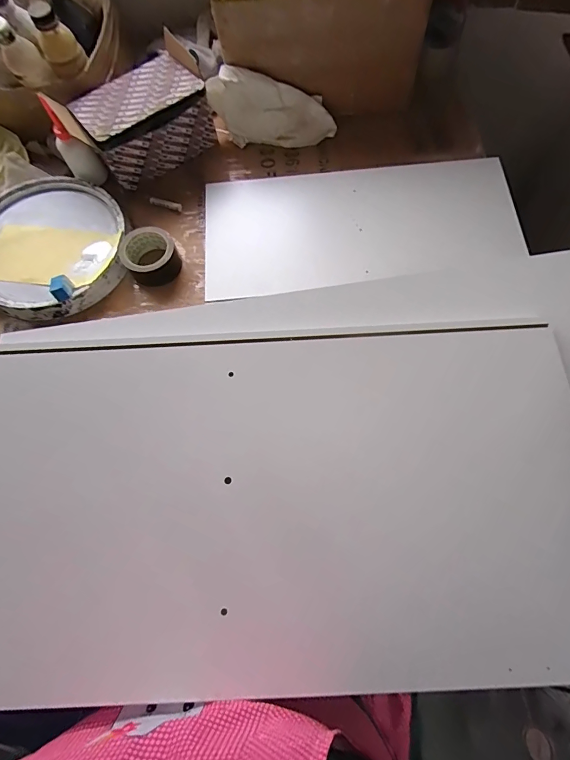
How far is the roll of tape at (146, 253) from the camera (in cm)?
69.6
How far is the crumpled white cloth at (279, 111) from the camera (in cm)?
77.4
